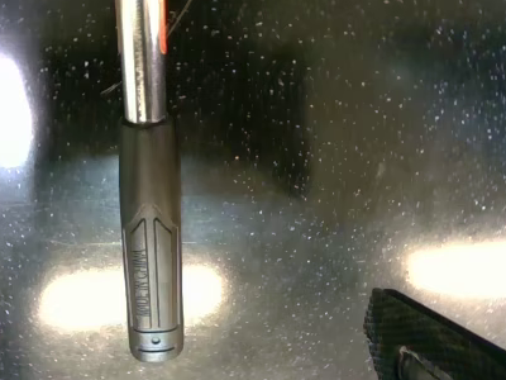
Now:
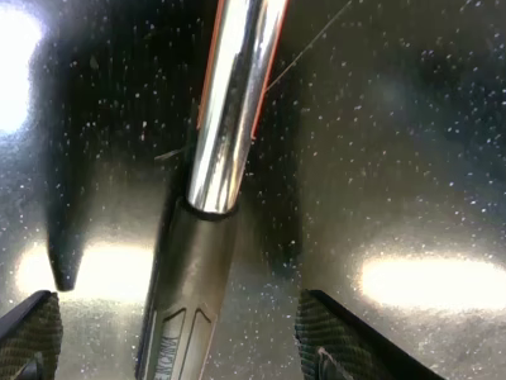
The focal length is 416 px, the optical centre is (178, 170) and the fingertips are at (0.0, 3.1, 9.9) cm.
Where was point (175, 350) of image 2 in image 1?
[146, 263]
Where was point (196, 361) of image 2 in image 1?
[169, 273]
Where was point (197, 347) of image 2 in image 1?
[166, 261]
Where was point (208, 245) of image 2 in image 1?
[149, 150]
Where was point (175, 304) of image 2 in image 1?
[135, 217]
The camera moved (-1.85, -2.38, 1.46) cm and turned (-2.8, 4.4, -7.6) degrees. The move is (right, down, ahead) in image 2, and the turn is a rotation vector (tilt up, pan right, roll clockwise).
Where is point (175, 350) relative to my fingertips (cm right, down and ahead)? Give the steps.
Match in image 1: (146, 263)
Lens distortion: small
With the camera's turn undone = (146, 263) rotated by (2.8, -4.4, 7.6) degrees = (103, 236)
Shift in y = 236 − 350 = -114 px
Pixels from centre = 236 − 170 = 66 px
Depth = (focal length × move down − pixels from centre × move ahead) ÷ shift = (416 × (-2.38) − 66 × 1.46) ÷ (-114) = (-990.08 − 96.36) ÷ (-114) = -1086.44 ÷ (-114) = 9.5 cm
Right of the camera = (x − centre x) × depth ÷ focal length = (175 − 178) × 9.5 ÷ 416 = -0.1 cm
Down from the camera = (y − centre y) × depth ÷ focal length = (350 − 170) × 9.5 ÷ 416 = 4.1 cm
From the fingertips = (right, down, depth) − fingertips = (-0.1, 4.1, 9.5) − (0.0, 3.1, 9.9) = (-0.1, 1.0, -0.4) cm
Would closing now pinch that exact spot? yes
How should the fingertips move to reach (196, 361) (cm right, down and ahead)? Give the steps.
Match in image 1: (169, 273)
Lens distortion: small
With the camera's turn undone = (169, 273) rotated by (2.8, -4.4, 7.6) degrees = (125, 248)
Shift in y = 248 − 361 = -113 px
Pixels from centre = 248 − 170 = 78 px
Depth = (focal length × move down − pixels from centre × move ahead) ÷ shift = (416 × (-2.38) − 78 × 1.46) ÷ (-113) = (-990.08 − 113.88) ÷ (-113) = -1103.96 ÷ (-113) = 9.8 cm
Right of the camera = (x − centre x) × depth ÷ focal length = (196 − 178) × 9.8 ÷ 416 = 0.4 cm
Down from the camera = (y − centre y) × depth ÷ focal length = (361 − 170) × 9.8 ÷ 416 = 4.5 cm
From the fingertips = (right, down, depth) − fingertips = (0.4, 4.5, 9.8) − (0.0, 3.1, 9.9) = (0.4, 1.4, -0.1) cm
Would closing now pinch that exact spot? maybe
